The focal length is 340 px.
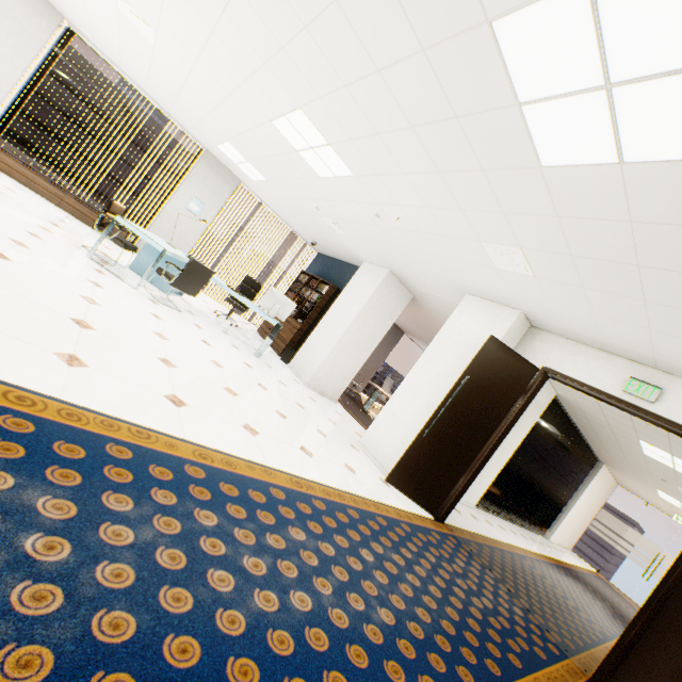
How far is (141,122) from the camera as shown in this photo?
50.7m

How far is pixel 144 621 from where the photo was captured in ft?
3.76

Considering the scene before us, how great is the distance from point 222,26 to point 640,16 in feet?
11.8

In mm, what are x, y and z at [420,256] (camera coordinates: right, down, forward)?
(1252, -1336, 5379)

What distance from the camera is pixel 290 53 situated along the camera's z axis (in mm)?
3094

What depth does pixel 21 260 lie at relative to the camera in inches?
128

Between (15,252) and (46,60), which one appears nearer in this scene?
(15,252)

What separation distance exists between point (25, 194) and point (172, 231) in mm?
2808

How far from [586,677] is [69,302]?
19.2 ft

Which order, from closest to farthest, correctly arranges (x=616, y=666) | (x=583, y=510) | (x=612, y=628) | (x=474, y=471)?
(x=616, y=666)
(x=474, y=471)
(x=612, y=628)
(x=583, y=510)

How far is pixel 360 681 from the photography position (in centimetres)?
150

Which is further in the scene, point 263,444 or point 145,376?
point 263,444

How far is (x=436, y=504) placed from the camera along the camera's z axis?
15.0ft

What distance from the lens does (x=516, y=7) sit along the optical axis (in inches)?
66.3

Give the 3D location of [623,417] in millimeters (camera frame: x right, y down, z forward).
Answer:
(4861, 1309, 5859)

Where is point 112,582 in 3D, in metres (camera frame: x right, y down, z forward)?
(-0.80, 0.84, 1.19)

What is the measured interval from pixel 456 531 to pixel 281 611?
12.8ft

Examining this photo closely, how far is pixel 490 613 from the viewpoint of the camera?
302 centimetres

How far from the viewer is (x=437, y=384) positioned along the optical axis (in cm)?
507

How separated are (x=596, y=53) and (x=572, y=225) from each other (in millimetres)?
1324

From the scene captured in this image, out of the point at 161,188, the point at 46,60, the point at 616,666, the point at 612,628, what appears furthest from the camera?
the point at 161,188

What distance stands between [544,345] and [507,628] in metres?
3.30

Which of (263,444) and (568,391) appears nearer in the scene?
(263,444)
